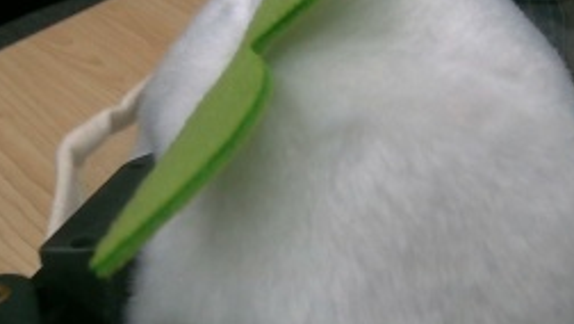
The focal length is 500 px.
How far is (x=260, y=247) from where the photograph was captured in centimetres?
6.1

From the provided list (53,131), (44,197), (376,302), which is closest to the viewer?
(376,302)

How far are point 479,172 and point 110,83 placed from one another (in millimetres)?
438

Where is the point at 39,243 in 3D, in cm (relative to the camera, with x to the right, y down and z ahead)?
(-16.7, 5.5, 34.8)

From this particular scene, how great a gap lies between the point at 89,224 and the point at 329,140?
0.04 metres

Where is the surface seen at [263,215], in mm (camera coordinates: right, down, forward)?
(-3, 7, 62)

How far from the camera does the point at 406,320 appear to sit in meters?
0.06

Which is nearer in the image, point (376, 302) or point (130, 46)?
point (376, 302)

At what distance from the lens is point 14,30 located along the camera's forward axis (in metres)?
1.25

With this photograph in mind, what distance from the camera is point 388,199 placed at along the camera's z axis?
5.8 centimetres

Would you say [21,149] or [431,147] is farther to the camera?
[21,149]

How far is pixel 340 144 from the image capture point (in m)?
0.06

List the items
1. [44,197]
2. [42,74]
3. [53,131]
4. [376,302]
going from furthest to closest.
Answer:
[42,74] > [53,131] > [44,197] > [376,302]

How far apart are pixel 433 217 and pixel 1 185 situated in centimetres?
39.7

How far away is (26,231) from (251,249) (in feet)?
1.13

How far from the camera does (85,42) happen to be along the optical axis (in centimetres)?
49.2

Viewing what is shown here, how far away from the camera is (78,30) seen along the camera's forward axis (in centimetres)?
50.6

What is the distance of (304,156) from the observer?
62 mm

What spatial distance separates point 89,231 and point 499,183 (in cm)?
5.5

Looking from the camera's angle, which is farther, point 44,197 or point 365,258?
point 44,197

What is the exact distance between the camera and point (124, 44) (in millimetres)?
489

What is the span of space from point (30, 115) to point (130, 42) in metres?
0.12

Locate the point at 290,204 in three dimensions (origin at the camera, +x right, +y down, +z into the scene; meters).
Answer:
(0.001, 0.005, 0.061)
